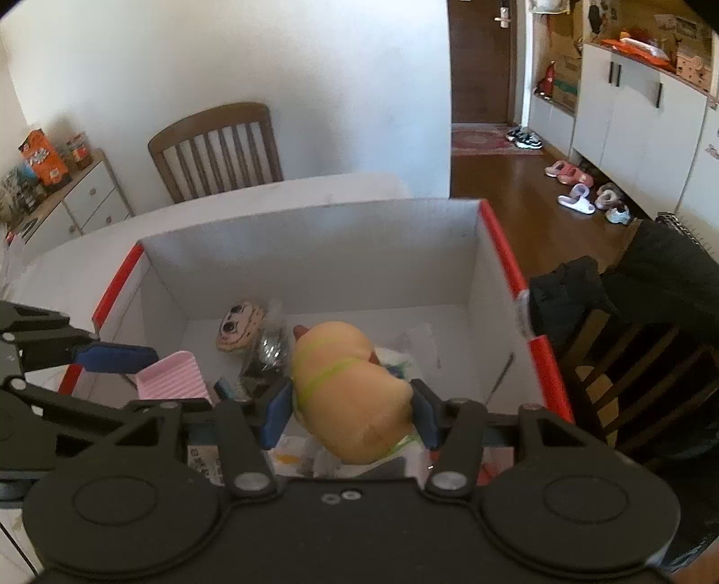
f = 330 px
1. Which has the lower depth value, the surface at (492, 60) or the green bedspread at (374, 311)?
I don't see the green bedspread anywhere in the frame.
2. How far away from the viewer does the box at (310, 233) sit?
around 9.4 in
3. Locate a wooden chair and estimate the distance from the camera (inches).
(216, 148), 39.6 in
